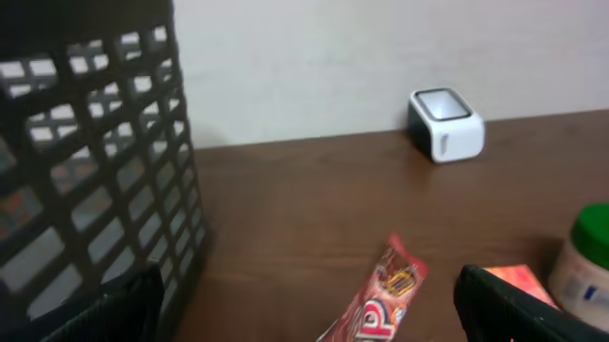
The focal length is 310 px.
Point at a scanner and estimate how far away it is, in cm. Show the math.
Pixel: (444, 124)
Edges: (407, 130), (481, 119)
Span in pixels = √((481 - 407)² + (130 - 119)²) = 75 px
Actual span ≈ 12.3 cm
Depth = focal length · actual span / span in pixels = 310 · 12.3 / 75 = 50.8 cm
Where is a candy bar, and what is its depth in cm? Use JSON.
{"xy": [381, 299], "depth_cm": 26.2}
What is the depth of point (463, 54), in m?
0.551
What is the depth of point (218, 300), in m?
0.301
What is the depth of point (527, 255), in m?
0.316
